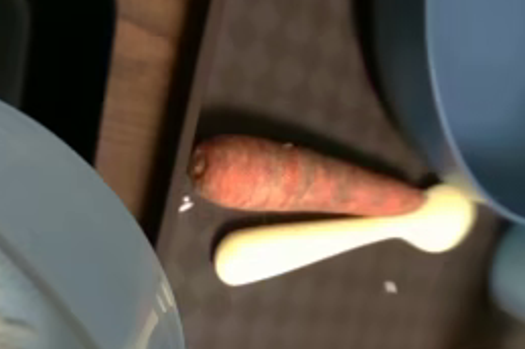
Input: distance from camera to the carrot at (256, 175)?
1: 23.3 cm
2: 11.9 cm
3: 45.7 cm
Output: 1
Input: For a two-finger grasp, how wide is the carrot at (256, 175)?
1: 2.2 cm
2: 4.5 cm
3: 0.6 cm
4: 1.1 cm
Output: 1
